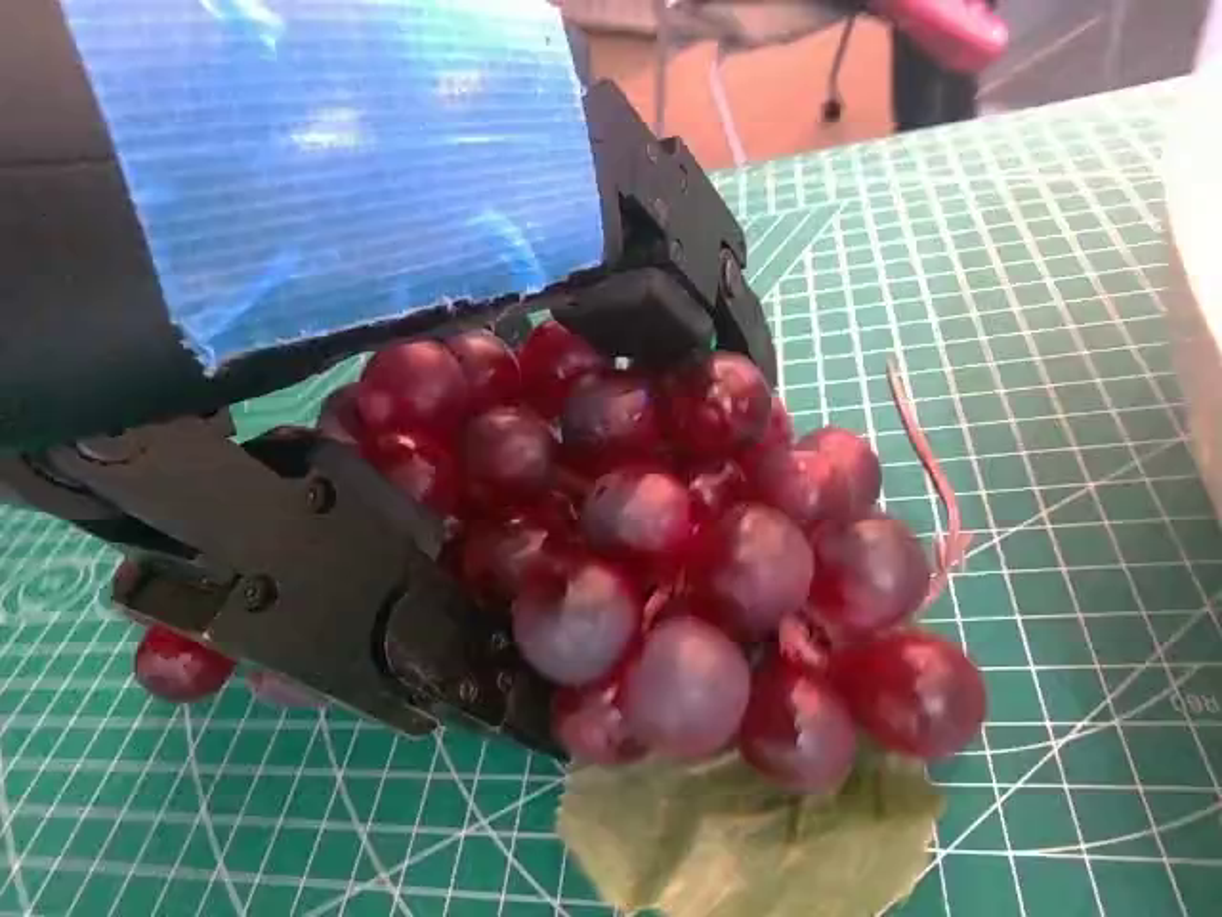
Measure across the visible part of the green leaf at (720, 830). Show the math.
Actual span ≈ 6.3 cm
Edges: (558, 830), (932, 830)
Span in pixels = 932 - 558 = 374 px
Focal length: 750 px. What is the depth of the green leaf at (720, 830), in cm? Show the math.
Distance from the camera = focal length × actual span / span in pixels = 750 × 6.3 / 374 = 12.6 cm
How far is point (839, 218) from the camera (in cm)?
25.1
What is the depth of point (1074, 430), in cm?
16.7
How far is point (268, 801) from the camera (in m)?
0.154
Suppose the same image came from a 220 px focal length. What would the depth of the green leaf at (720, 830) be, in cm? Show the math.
Distance from the camera = focal length × actual span / span in pixels = 220 × 6.3 / 374 = 3.7 cm
